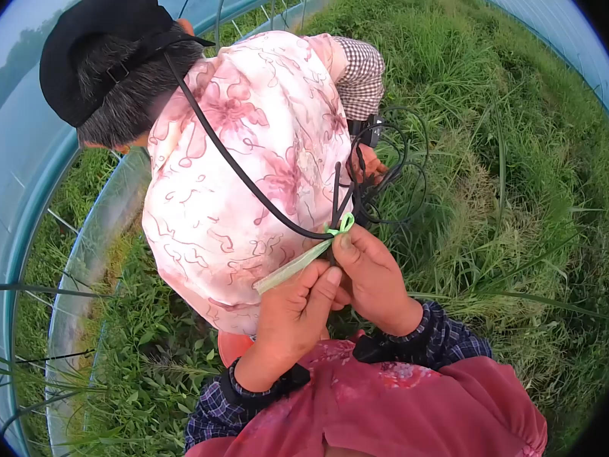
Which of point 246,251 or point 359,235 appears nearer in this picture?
point 359,235

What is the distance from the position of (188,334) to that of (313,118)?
1.329m

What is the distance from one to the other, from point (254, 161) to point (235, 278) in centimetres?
13.6

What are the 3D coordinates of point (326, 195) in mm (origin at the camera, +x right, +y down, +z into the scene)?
(30, -43, 306)

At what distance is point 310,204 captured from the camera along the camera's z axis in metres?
0.282

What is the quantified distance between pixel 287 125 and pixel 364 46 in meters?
0.297

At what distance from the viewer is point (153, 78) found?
0.142m

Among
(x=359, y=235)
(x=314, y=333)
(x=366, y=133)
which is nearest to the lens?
(x=314, y=333)

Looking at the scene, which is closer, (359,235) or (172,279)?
(359,235)

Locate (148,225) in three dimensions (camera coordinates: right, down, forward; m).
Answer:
(-0.162, -0.002, 0.206)

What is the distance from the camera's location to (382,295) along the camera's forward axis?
0.639 ft

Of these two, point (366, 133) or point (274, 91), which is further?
point (366, 133)

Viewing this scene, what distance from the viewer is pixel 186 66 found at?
0.162m

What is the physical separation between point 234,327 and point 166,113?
11.50 inches

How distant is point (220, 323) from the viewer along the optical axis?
1.014 ft

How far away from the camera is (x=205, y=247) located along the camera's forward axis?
8.57 inches

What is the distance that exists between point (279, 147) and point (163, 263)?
0.598 feet

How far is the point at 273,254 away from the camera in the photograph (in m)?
0.268

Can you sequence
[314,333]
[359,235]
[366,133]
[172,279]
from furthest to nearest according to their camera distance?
1. [366,133]
2. [172,279]
3. [359,235]
4. [314,333]

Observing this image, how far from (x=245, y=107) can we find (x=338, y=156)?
0.548 feet

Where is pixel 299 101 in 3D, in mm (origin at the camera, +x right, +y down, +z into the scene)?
(-4, -149, 247)

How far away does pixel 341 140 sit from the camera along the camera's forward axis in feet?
1.110

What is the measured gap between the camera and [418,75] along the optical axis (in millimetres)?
1701
